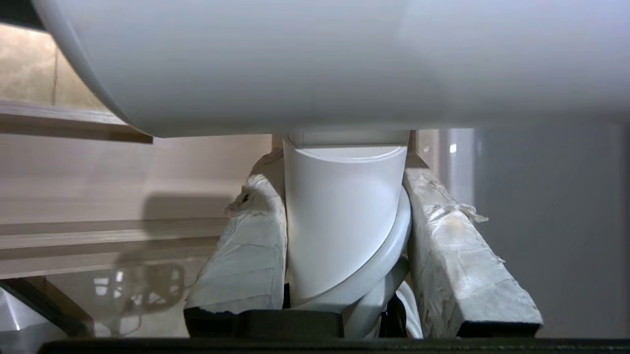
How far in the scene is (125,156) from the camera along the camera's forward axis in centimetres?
56.9

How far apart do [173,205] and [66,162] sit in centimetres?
18.2

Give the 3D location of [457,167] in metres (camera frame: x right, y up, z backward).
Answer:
(0.228, 0.017, -0.519)

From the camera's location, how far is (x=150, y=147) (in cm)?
58.9

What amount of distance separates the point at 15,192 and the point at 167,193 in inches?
8.54

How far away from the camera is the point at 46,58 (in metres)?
0.70

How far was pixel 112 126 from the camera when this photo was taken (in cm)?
49.8

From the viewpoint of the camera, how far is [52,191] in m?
0.52

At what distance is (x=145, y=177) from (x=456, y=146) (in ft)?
1.79

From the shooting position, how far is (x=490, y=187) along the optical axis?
0.53 m

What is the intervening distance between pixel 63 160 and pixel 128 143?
10.0 centimetres

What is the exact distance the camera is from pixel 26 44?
2.257ft

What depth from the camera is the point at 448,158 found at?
1.685 feet

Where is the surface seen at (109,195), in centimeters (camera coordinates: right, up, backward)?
(-36.4, -3.2, -55.4)
